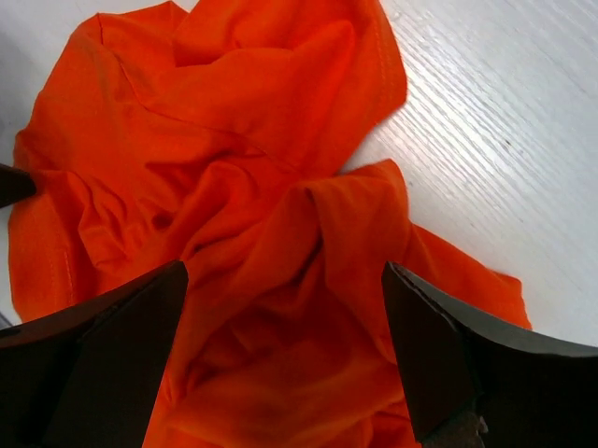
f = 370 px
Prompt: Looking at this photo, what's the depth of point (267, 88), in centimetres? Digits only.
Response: 18.8

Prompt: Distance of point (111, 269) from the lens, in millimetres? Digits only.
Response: 219

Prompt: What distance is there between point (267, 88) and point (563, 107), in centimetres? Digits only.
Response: 15.1

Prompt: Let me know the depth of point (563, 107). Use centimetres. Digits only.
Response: 18.3

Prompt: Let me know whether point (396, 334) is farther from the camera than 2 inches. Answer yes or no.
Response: Yes.

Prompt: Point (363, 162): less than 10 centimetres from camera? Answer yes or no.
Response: No.

